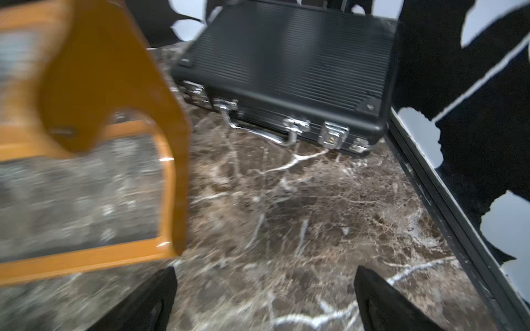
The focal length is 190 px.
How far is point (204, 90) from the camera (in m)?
0.26
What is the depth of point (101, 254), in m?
0.20
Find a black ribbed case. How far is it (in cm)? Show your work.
Location: (304, 63)
Opposite edges: (182, 56), (392, 89)
Apparent size = sqrt((392 - 182)^2 + (89 - 56)^2) = 213 px
True size: about 28.2 cm
Depth = focal length * true size / apparent size = 190 * 28.2 / 213 = 25.2 cm
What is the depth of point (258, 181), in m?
0.25
